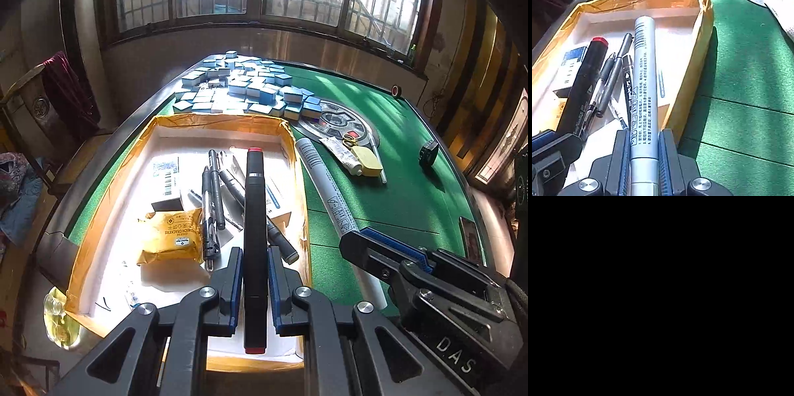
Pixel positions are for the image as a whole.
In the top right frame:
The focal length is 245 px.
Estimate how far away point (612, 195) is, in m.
0.073
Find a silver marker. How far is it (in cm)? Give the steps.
Position in the image: (644, 78)
Endpoints: (630, 129), (658, 129)
Apparent size = 658 - 630 = 28 px
Actual size ≈ 1.4 cm
Distance from the camera = focal length · actual size / apparent size = 245 · 1.4 / 28 = 12.2 cm
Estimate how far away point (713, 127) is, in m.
0.223
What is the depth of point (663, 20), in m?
0.339
